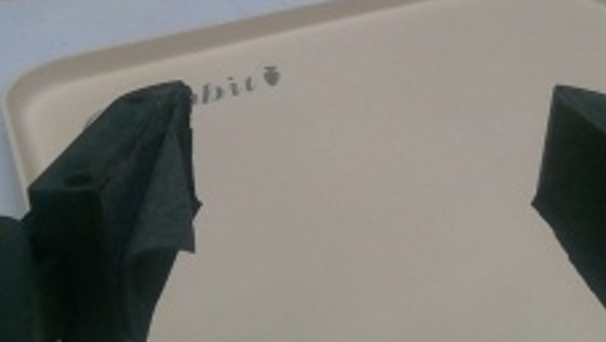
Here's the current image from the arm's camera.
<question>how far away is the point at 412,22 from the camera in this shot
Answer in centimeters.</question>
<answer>35.8 cm</answer>
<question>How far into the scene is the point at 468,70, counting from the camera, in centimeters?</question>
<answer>31.3 cm</answer>
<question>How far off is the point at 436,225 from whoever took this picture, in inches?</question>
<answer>8.7 in</answer>
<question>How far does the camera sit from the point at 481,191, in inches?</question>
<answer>9.3 in</answer>
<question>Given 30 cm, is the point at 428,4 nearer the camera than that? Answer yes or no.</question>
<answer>No</answer>
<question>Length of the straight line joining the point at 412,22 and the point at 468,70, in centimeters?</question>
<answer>6.3 cm</answer>
